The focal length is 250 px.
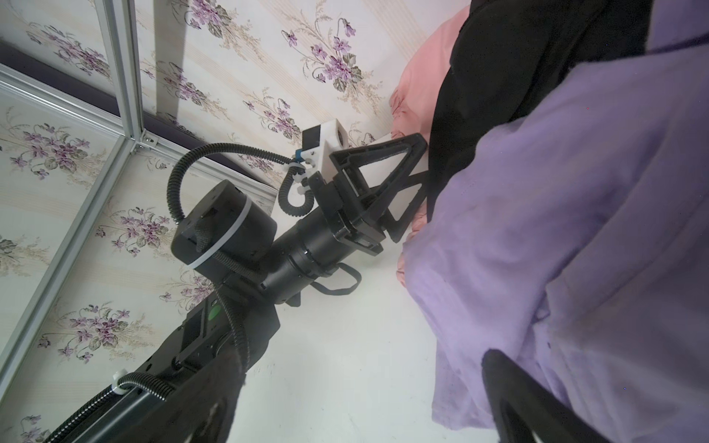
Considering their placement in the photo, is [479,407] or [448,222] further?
[448,222]

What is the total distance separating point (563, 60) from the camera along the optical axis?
16.0 cm

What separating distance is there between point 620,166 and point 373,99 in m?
0.367

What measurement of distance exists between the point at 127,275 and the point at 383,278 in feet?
2.231

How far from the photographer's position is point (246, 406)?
50.0 cm

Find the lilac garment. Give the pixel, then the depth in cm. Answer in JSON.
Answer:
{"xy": [575, 210], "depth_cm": 11.7}

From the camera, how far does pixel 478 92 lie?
189 millimetres

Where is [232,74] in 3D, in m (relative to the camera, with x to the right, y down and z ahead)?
(-0.239, -0.257, 0.473)

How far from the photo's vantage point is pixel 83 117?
1.903ft

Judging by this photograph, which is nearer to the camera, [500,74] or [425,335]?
[500,74]

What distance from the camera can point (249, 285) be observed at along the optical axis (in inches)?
9.04

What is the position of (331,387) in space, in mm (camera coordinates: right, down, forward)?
(-36, 210, 330)

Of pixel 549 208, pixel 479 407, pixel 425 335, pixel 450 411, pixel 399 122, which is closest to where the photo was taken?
pixel 549 208

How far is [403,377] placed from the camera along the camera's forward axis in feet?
0.833

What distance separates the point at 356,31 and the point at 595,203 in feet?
1.111

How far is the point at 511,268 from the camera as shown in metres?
0.141

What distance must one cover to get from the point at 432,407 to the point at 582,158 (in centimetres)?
21.6

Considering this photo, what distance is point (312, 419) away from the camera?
1.107 feet
